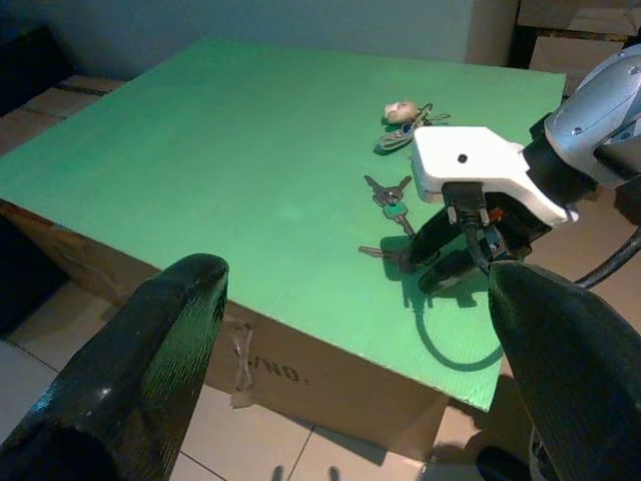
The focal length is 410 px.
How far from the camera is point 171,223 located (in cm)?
39.5

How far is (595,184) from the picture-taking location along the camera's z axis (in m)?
0.22

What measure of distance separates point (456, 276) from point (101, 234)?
1.079ft

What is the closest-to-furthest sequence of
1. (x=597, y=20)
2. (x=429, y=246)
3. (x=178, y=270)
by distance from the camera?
1. (x=178, y=270)
2. (x=429, y=246)
3. (x=597, y=20)

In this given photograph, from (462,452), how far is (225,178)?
2.103 feet

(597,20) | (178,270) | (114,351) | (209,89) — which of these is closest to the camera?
(114,351)

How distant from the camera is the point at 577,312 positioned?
2.77 inches

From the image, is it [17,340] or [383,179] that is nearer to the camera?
[383,179]

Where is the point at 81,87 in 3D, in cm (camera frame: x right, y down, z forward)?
(-52.7, -34.0, 85.6)

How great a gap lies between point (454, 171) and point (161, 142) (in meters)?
0.39

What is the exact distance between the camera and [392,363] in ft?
0.93

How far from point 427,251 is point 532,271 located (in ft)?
0.75

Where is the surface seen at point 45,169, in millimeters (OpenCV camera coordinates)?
(-333, -90, 473)

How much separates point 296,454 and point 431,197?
2.224 ft

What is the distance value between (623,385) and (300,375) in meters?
0.53

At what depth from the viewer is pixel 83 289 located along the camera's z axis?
103.1 centimetres

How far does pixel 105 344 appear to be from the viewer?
61 mm

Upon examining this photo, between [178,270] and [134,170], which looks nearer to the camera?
[178,270]

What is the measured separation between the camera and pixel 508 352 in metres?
0.09

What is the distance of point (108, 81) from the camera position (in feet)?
2.83

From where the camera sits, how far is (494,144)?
0.23 metres

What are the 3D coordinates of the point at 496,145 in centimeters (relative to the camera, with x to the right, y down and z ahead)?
(9.7, -5.8, 23.3)

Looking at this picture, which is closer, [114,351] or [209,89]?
[114,351]
